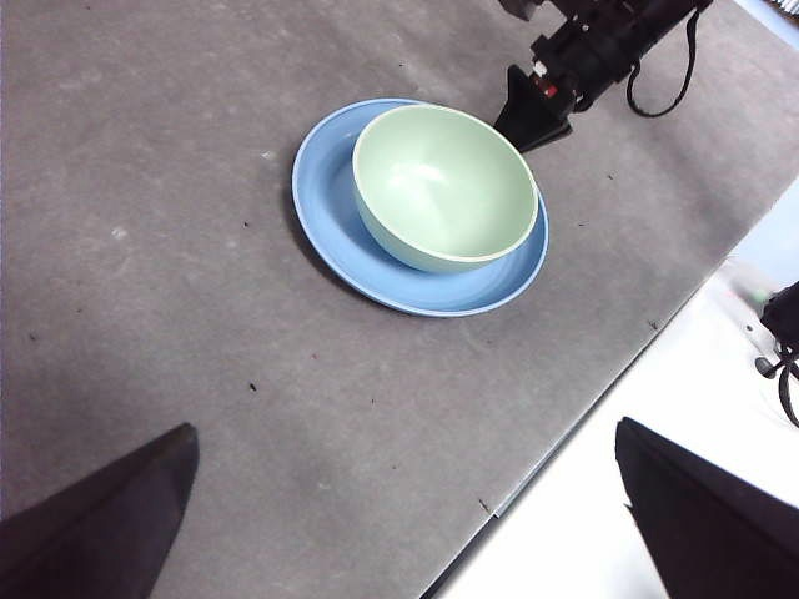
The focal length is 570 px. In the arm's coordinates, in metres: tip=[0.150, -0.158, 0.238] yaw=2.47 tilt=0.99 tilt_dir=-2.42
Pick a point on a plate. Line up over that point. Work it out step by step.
Plate: pixel (327, 207)
Spot straight below the gripper: (308, 589)
Offset right in the picture ≈ -0.012 m (as if seen from straight overhead; perspective puts the point's pixel right of the landing spot)
Offset up in the picture ≈ 0.253 m
Picture right, in the arm's axes = (cos(yaw), sin(yaw)) = (cos(2.47), sin(2.47)) = (-0.783, 0.622)
Picture up, in the arm's axes = (-sin(yaw), cos(yaw)) = (-0.622, -0.783)
Move = offset right * picture right + offset up * picture up = -0.012 * (-0.783, 0.622) + 0.253 * (-0.622, -0.783) = (-0.148, -0.206) m
Goal = tip + move = (0.150, -0.158) + (-0.148, -0.206) = (0.002, -0.364) m
Distance to move = sqrt((-0.148)^2 + (-0.206)^2) = 0.254 m
Already lined up (within 0.02 m)? 0.254 >= 0.02, so no
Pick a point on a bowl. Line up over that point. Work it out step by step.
Bowl: pixel (443, 187)
Spot straight below the gripper: (308, 589)
Offset right in the picture ≈ 0.080 m
Offset up in the picture ≈ 0.295 m
Picture right, in the arm's axes = (cos(yaw), sin(yaw)) = (cos(2.47), sin(2.47)) = (-0.783, 0.622)
Picture up, in the arm's axes = (-sin(yaw), cos(yaw)) = (-0.622, -0.783)
Move = offset right * picture right + offset up * picture up = 0.080 * (-0.783, 0.622) + 0.295 * (-0.622, -0.783) = (-0.246, -0.181) m
Goal = tip + move = (0.150, -0.158) + (-0.246, -0.181) = (-0.096, -0.339) m
Distance to move = sqrt((-0.246)^2 + (-0.181)^2) = 0.305 m
Already lined up (within 0.02 m)? 0.305 >= 0.02, so no
